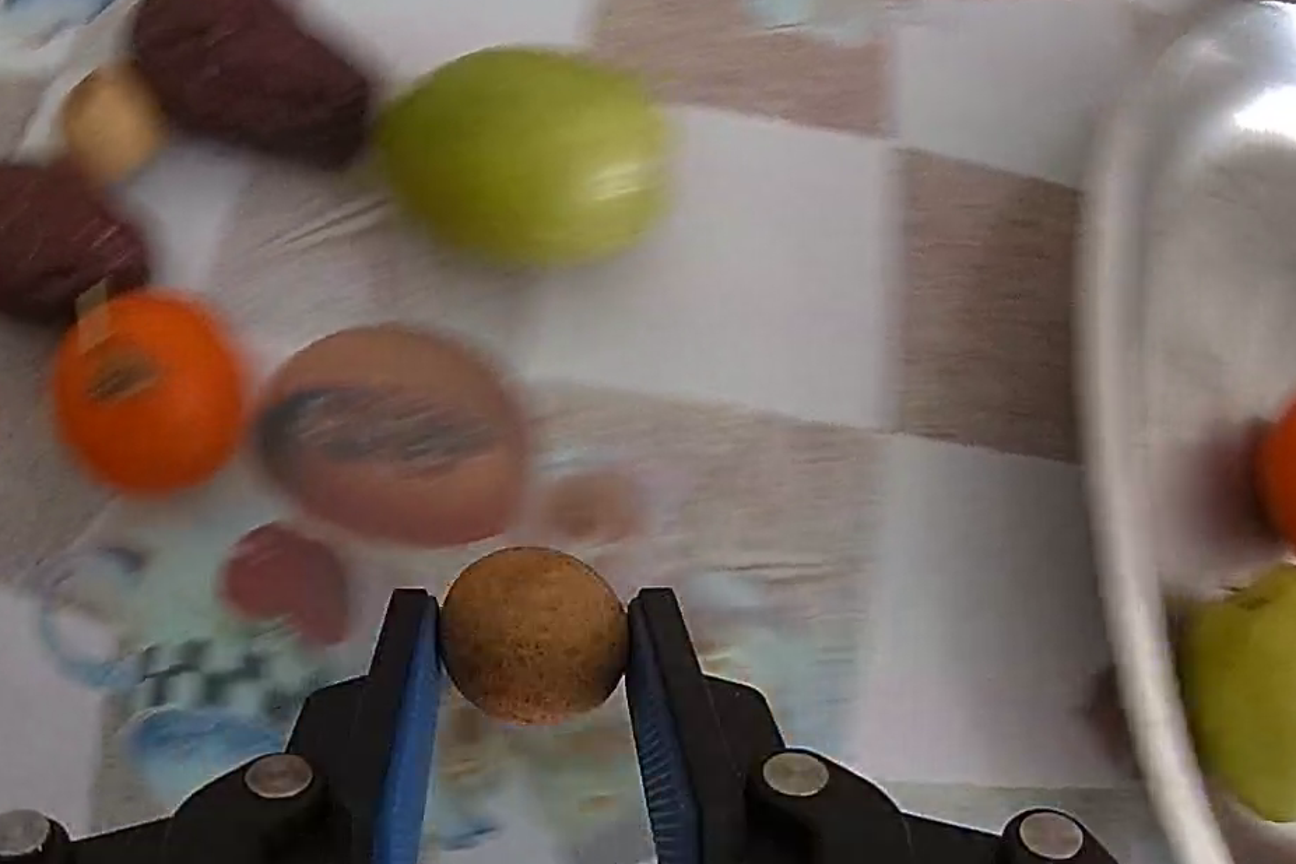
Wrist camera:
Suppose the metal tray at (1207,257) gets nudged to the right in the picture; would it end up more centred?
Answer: no
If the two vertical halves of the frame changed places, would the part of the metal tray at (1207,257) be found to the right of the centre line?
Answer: no
